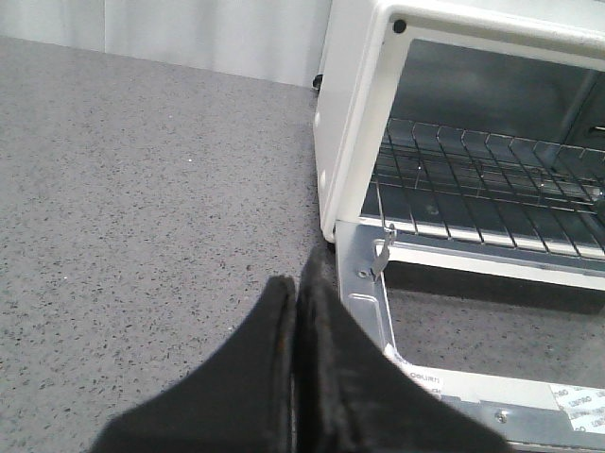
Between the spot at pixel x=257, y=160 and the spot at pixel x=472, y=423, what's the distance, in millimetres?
451 mm
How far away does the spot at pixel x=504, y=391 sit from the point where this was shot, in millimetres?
261 mm
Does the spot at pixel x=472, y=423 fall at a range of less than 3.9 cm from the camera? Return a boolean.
false
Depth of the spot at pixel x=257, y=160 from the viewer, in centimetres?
50.0 cm
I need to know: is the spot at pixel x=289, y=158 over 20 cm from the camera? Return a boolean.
true
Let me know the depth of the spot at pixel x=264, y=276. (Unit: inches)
14.0 in
